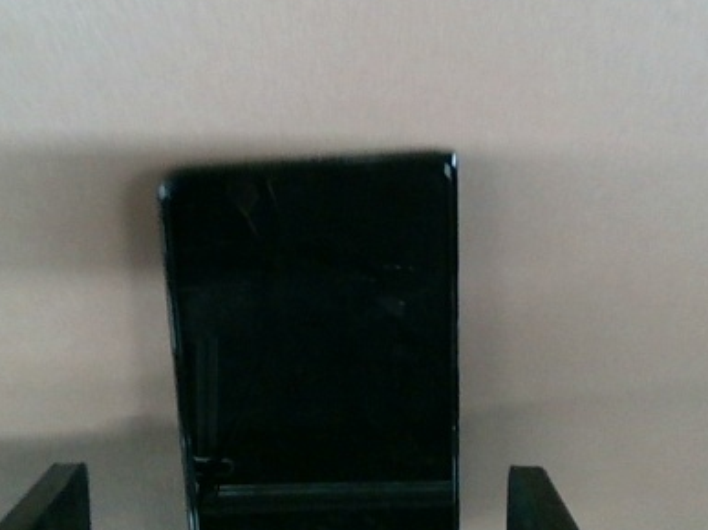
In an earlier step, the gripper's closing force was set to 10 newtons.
Does the spot at pixel x=569, y=264 fall at a range of less than 100 millimetres from the camera? (Y/N) Answer: N
Is it the long slim black phone @ x=311, y=317 or the spot at pixel x=107, y=503 that's farther from the camera? Answer: spot at pixel x=107, y=503
Could you tell me how far apart the long slim black phone @ x=311, y=317 and the spot at pixel x=74, y=379 really are? (in mm) Answer: 64
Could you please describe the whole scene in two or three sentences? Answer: A dark, glossy object that looks like a phone lies on a plain, pale beige surface, with soft shadows around it. Two dark gripper fingertips are visible at the lower left and lower right edges of the photo.
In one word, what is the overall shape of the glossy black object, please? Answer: Rectangular
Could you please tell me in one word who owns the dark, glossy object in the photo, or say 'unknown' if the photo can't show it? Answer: Unknown
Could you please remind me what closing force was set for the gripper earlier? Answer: 10 newtons
i need the depth for the spot at pixel x=310, y=256
(in mm) Answer: 156
